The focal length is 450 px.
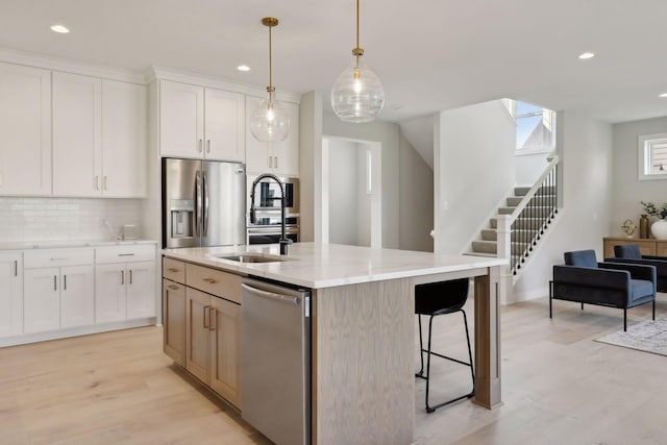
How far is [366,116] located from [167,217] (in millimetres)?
2642

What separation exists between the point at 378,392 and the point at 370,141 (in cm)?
543

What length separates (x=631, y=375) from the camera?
320 cm

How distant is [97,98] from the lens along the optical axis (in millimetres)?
4547

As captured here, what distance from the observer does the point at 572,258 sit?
512 centimetres

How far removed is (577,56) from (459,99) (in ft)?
5.75

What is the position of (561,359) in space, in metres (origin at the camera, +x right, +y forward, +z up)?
(1.80, 3.55, -1.08)

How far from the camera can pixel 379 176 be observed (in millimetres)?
7328

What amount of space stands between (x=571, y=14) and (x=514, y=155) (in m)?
4.99

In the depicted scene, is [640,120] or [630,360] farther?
[640,120]

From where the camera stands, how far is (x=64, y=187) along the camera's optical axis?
172 inches

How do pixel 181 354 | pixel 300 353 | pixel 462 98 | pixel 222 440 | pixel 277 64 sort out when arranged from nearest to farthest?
pixel 300 353, pixel 222 440, pixel 181 354, pixel 277 64, pixel 462 98

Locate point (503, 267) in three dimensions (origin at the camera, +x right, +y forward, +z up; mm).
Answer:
(2177, 5750, -573)

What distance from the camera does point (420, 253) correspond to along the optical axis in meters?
2.97

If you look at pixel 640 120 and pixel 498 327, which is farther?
pixel 640 120

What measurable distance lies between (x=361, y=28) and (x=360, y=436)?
2.96m

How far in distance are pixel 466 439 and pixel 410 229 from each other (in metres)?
5.57

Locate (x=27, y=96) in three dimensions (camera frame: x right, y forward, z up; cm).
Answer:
(-284, 418, 117)

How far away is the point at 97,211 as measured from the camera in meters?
4.86

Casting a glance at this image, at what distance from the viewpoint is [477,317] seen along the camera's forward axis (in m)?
2.66

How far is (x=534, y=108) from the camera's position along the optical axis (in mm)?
8547

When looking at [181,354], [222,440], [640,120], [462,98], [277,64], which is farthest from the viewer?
[640,120]
